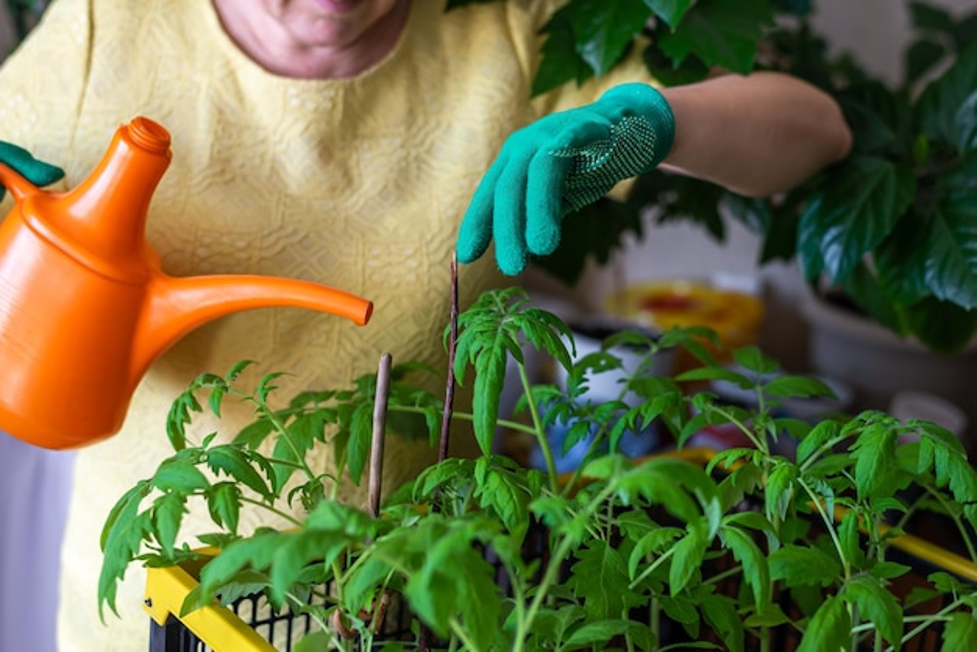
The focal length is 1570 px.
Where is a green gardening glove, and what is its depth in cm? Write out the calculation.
Pixel: (562, 172)
Edges: (458, 253), (662, 97)
Apparent span = sqrt((662 - 458)^2 + (253 - 97)^2) = 257 px
Physical span: about 18.4 cm
Distance from the camera = focal length * physical span / apparent span = 1570 * 18.4 / 257 = 112.4 cm
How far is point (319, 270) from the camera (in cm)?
132.7
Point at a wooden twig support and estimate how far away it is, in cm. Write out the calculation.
Pixel: (450, 365)
Edges: (444, 460), (454, 253)
Apparent span = sqrt((454 - 444)^2 + (460 - 253)^2) = 207 px
Physical span: about 14.4 cm
Distance from the camera = focal length * physical span / apparent span = 1570 * 14.4 / 207 = 109.2 cm
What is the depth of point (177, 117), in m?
1.32
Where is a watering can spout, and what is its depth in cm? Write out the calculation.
Pixel: (228, 300)
Edges: (141, 322), (372, 303)
Apparent span = sqrt((372 - 141)^2 + (322 - 303)^2) = 232 px
Physical span: about 17.4 cm
Distance from the camera = focal length * physical span / apparent span = 1570 * 17.4 / 232 = 117.7 cm
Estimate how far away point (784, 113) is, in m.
1.37
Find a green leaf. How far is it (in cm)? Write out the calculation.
Pixel: (122, 542)
Edges: (100, 616), (141, 481)
Apparent span = sqrt((141 - 100)^2 + (616 - 481)^2) = 141 px
Physical span: about 8.7 cm
Distance from the camera = focal length * physical span / apparent span = 1570 * 8.7 / 141 = 96.9 cm
